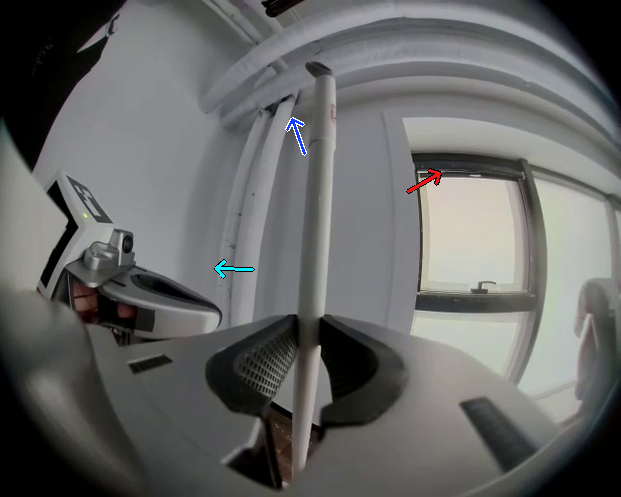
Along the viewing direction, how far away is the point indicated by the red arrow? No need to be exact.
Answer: about 66 centimeters
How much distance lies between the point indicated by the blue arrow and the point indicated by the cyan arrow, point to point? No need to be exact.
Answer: about 121 centimeters
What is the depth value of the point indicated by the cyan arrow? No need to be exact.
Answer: about 91 centimeters
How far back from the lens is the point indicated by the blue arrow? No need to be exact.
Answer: about 89 centimeters
